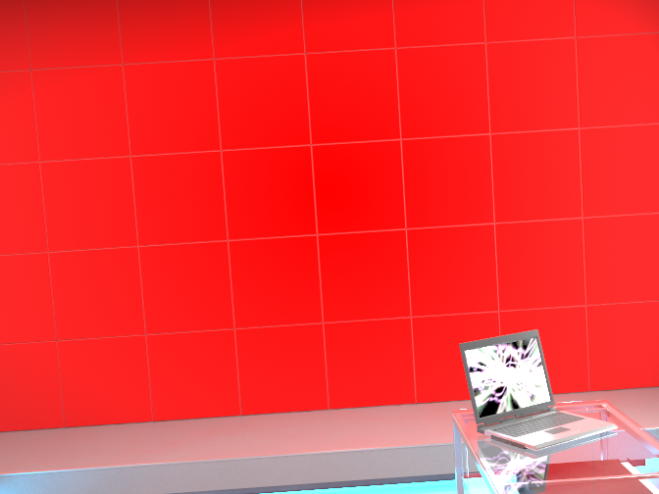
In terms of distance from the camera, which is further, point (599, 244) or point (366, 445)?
point (599, 244)

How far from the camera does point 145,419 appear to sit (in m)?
4.94

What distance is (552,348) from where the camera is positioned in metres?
4.91

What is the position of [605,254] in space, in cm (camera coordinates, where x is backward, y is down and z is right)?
(-488, 4, 156)

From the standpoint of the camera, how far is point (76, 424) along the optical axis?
195 inches

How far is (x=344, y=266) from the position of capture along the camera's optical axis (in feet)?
16.0

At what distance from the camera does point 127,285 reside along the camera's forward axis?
4894 mm

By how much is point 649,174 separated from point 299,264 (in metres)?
2.03

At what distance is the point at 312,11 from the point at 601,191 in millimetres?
1897

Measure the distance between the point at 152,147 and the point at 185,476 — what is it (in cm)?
181

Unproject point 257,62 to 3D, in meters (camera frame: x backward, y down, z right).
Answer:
(-4.82, -1.01, -0.39)

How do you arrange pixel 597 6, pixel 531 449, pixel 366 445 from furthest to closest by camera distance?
pixel 597 6, pixel 366 445, pixel 531 449

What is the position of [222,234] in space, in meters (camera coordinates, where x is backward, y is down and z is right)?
(-4.87, -0.07, -0.60)

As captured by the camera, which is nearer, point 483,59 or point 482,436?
point 482,436

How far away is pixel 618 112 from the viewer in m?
4.83

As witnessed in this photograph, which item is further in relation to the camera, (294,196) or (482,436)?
(294,196)

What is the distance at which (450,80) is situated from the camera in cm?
482

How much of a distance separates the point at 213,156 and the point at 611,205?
2.25m

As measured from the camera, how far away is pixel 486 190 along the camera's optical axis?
15.9 feet

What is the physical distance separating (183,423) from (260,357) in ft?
1.84

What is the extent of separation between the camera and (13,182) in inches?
191

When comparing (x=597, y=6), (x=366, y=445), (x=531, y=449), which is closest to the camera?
(x=531, y=449)

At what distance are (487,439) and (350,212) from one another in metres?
2.36
